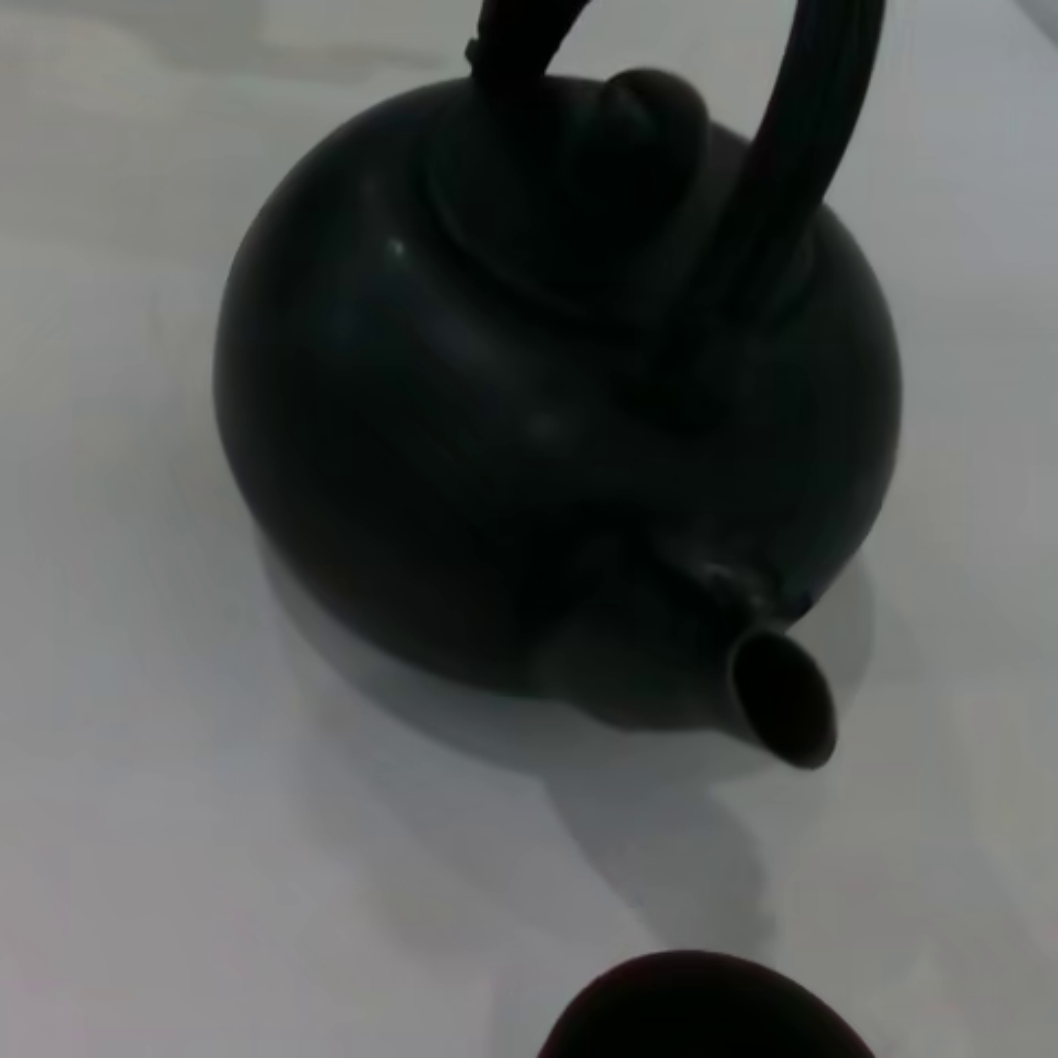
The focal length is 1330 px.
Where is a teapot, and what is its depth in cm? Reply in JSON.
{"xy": [530, 419], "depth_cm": 20.0}
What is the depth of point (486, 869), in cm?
23.5
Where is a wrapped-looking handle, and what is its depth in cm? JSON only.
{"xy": [805, 102], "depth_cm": 17.2}
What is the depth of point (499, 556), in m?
0.206
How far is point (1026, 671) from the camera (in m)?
0.287
